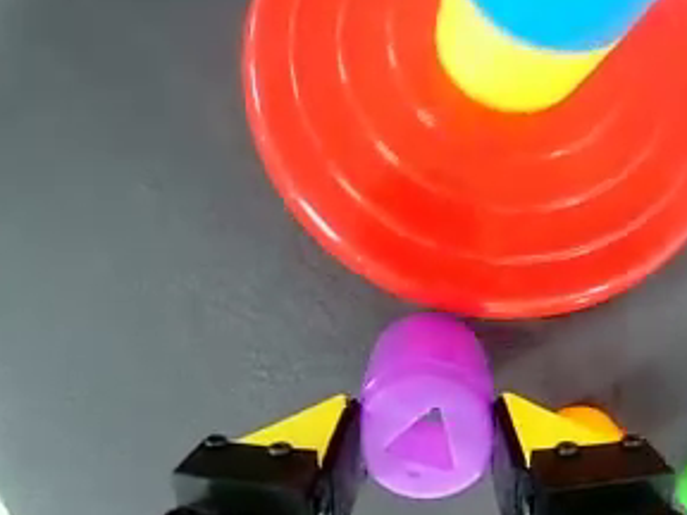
1. What distance separates the spot at (146, 20) from the camera, in centimeters? Reply in plain English.
It's about 17.6 cm away.
2. depth of the spot at (332, 468)
(Unit: centimeters) Reply in plain English.
8.1 cm from the camera.
3. The spot at (561, 132) is how far from the camera, in centimeters? Reply in plain English.
Maybe 13.2 cm.
4. Distance of the spot at (34, 156) from the lens, in centimeters? Reply in plain English.
Roughly 18.9 cm from the viewpoint.
5. Give me the direct distance from the spot at (34, 156) to the spot at (332, 468). (Unit: centimeters) Reply in plain English.
Estimated: 18.9 cm.
6. Does the camera see the spot at (106, 451) from a shorter distance than the spot at (292, 101)?
No
7. I'd like the distance from the camera to the spot at (423, 454). (Unit: centimeters) Reply in plain English.
The camera is 9.9 cm from the spot at (423, 454).
